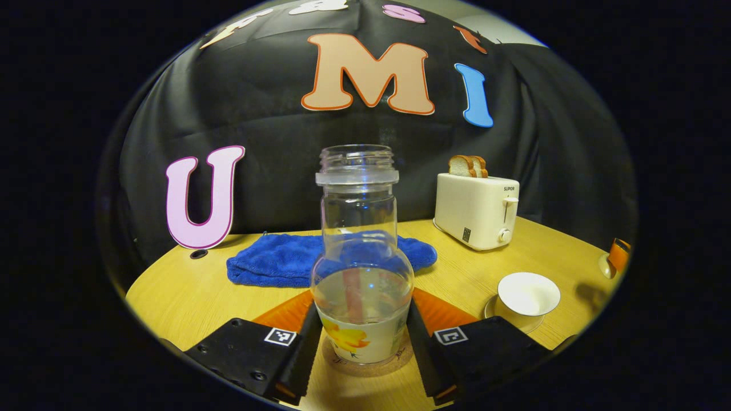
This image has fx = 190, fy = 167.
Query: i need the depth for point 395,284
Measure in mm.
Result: 80
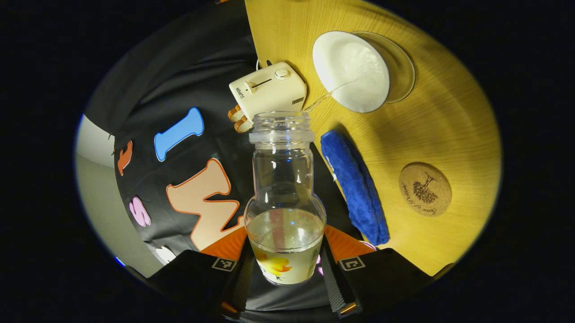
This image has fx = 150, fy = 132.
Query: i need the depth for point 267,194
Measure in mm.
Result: 81
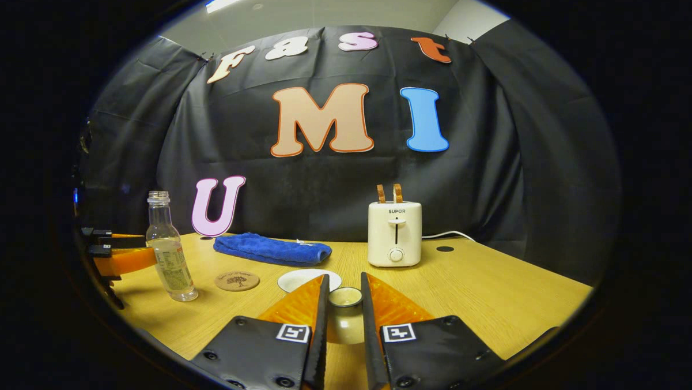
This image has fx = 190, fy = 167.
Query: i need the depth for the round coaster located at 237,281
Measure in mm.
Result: 292
